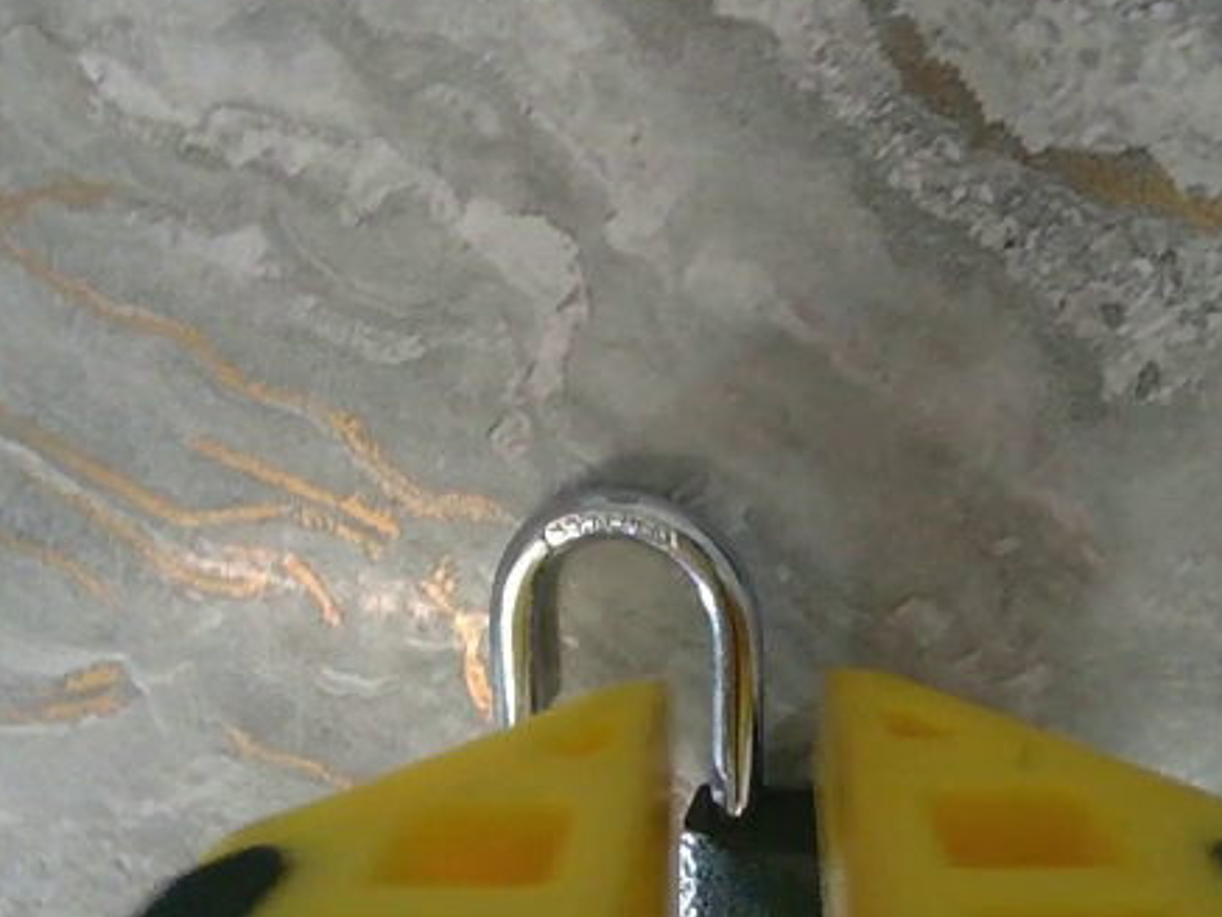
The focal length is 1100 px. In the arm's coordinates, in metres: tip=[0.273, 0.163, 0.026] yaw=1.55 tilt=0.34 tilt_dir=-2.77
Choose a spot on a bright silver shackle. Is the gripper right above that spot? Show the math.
Bright silver shackle: pixel (627, 529)
Spot straight below the gripper: (765, 676)
Error right in the picture ≈ -0.012 m
Error up in the picture ≈ 0.014 m
Picture right, in the arm's axes = (cos(yaw), sin(yaw)) = (cos(1.55), sin(1.55)) = (0.021, 1.000)
Picture up, in the arm's axes = (-sin(yaw), cos(yaw)) = (-1.000, 0.021)
Move = error right · picture right + error up · picture up = -0.012 · (0.021, 1.000) + 0.014 · (-1.000, 0.021) = (-0.014, -0.012) m
Target = tip + move = (0.273, 0.163) + (-0.014, -0.012) = (0.259, 0.151) m
Distance to move = √((-0.014)² + (-0.012)²) = 0.018 m
Lined up (within 0.02 m)? 0.018 < 0.02, so yes
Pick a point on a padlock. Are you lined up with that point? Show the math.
Padlock: pixel (750, 904)
Spot straight below the gripper: (765, 676)
Error right in the picture ≈ -0.002 m
Error up in the picture ≈ -0.022 m
Picture right, in the arm's axes = (cos(yaw), sin(yaw)) = (cos(1.55), sin(1.55)) = (0.021, 1.000)
Picture up, in the arm's axes = (-sin(yaw), cos(yaw)) = (-1.000, 0.021)
Move = error right · picture right + error up · picture up = -0.002 · (0.021, 1.000) + (-0.022) · (-1.000, 0.021) = (0.022, -0.002) m
Target = tip + move = (0.273, 0.163) + (0.022, -0.002) = (0.295, 0.161) m
Distance to move = √(0.022² + (-0.002)²) = 0.022 m
Lined up (within 0.02 m)? 0.022 ≥ 0.02, so no
